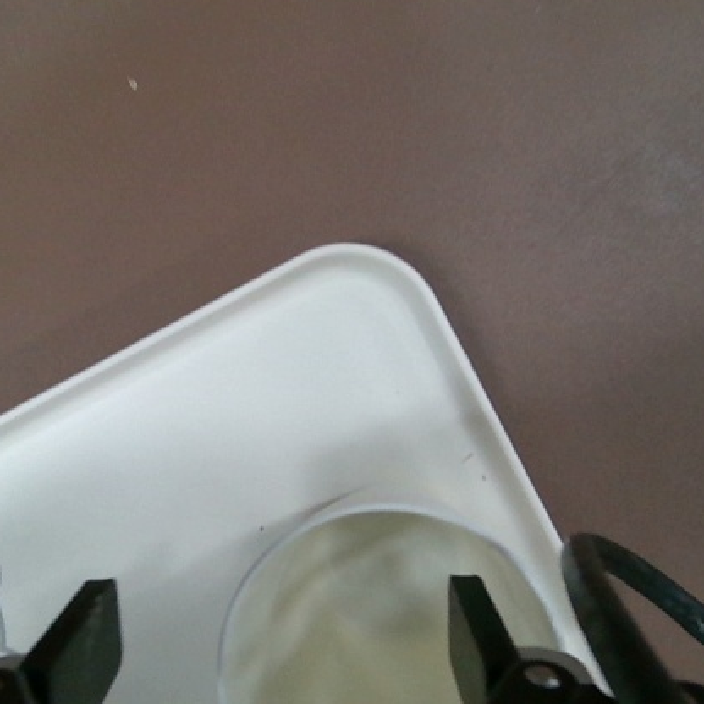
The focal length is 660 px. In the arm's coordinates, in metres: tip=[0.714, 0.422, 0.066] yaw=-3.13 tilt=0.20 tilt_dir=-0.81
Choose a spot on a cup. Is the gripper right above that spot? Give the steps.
Cup: at (334, 642)
Where the gripper would land: (316, 537)
Gap right in the image: about 0.006 m
Gap up in the image: about -0.035 m
Image right, in the arm's axes = (cos(yaw), sin(yaw)) = (cos(-3.13), sin(-3.13)) = (-1.000, -0.012)
Image up, in the arm's axes = (-sin(yaw), cos(yaw)) = (0.012, -1.000)
Move = gap right * image right + gap up * image up = 0.006 * (-1.000, -0.012) + (-0.035) * (0.012, -1.000) = (-0.006, 0.035) m
New position = tip + move = (0.714, 0.422) + (-0.006, 0.035) = (0.708, 0.457) m
Distance to move = sqrt((-0.006)^2 + 0.035^2) = 0.036 m
Lined up (within 0.02 m)? 0.036 >= 0.02, so no
